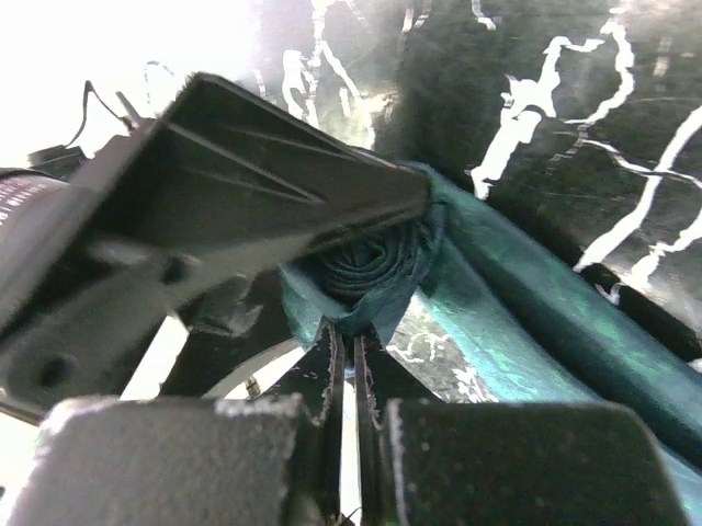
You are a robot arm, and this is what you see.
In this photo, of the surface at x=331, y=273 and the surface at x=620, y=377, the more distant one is the surface at x=331, y=273.
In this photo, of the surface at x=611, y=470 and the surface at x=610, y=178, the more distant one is the surface at x=610, y=178.
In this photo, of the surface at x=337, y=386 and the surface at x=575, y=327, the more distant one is the surface at x=575, y=327.
